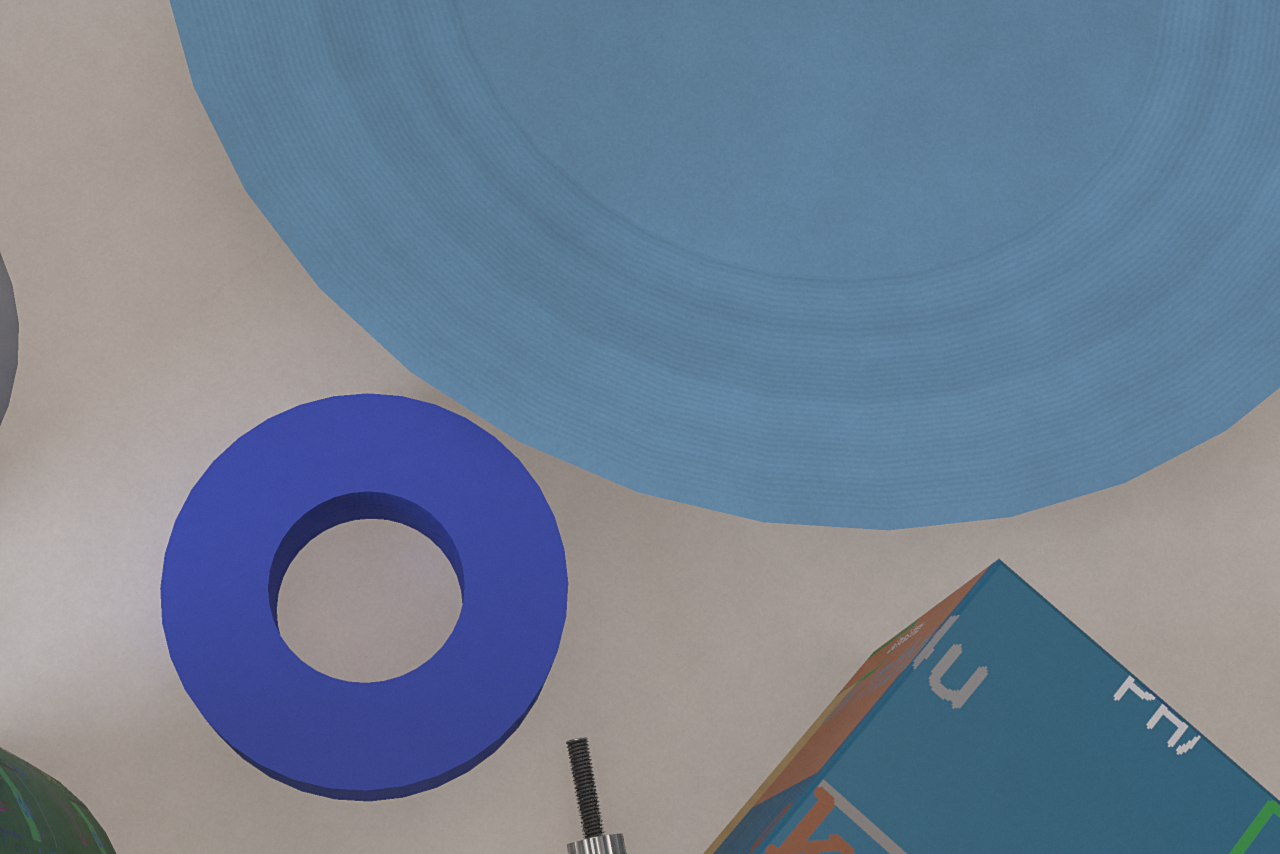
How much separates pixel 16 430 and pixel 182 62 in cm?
7.7

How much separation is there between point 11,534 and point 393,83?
4.15 inches

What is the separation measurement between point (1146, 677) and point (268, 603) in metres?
0.156

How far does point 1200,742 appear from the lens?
0.822 ft

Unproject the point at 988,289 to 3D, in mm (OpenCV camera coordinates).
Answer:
(65, -26, 344)

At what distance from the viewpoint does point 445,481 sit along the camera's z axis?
0.309 meters

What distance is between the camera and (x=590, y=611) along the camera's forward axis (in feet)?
1.065

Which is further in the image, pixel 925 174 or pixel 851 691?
pixel 925 174

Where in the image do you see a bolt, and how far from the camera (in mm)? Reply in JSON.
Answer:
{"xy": [589, 805], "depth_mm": 309}

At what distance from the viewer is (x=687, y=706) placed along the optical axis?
0.322 m

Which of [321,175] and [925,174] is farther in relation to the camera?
[925,174]

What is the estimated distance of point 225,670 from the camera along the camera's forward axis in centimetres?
29.6

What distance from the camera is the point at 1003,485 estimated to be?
12.51 inches

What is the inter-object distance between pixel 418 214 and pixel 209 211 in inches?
1.62

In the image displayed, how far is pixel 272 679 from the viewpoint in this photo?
0.296 metres

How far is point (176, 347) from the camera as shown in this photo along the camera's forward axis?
1.084 ft

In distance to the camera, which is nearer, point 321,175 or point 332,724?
point 332,724

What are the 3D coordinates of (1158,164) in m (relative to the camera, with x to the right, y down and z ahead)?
(0.100, -0.051, 0.355)
